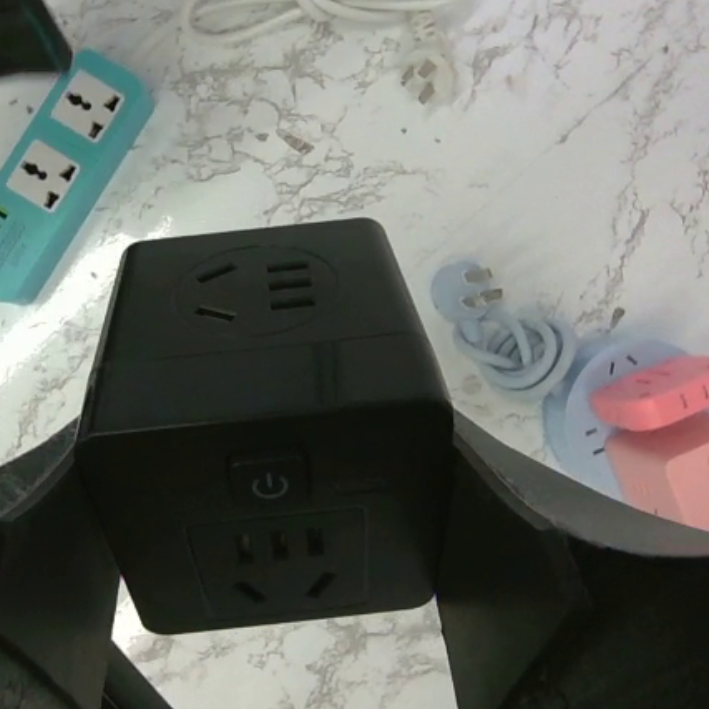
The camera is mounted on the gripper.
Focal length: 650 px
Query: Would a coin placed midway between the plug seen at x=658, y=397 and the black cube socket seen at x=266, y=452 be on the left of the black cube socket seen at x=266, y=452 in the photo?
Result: No.
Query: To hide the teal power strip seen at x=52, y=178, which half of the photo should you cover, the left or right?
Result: Left.
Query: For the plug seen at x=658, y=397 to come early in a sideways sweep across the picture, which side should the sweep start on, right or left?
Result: Right.
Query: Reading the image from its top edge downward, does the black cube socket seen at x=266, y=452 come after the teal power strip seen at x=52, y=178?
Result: Yes.
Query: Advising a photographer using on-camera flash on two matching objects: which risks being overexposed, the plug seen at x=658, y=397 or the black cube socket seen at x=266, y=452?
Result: The black cube socket.
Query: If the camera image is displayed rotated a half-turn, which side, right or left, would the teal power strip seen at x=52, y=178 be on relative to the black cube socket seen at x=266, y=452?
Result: Right.
